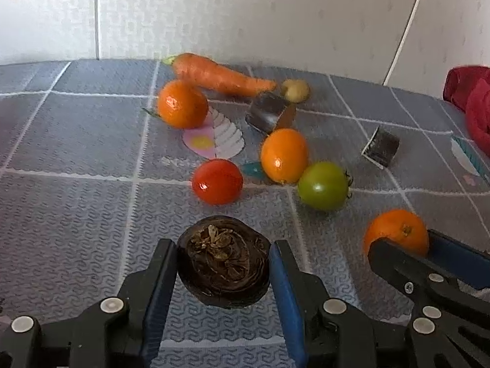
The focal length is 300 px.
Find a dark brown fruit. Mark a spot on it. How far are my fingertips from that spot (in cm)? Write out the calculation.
Where the fingertips would meet: at (221, 247), depth ≈ 13.1 cm
Dark brown fruit: at (223, 256), depth ≈ 12.2 cm
Ahead = object depth - fingertip depth = 12.2 - 13.1 = -0.9 cm
Right of the fingertips ≈ 0.1 cm
Down from the fingertips ≈ 0.2 cm
Straight-line distance = sqrt(ahead^2 + right^2 + down^2) = sqrt((-0.9)^2 + 0.1^2 + 0.2^2) = 0.9 cm
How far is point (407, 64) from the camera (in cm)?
37.9
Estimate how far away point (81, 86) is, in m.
0.275
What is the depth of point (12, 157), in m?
0.194
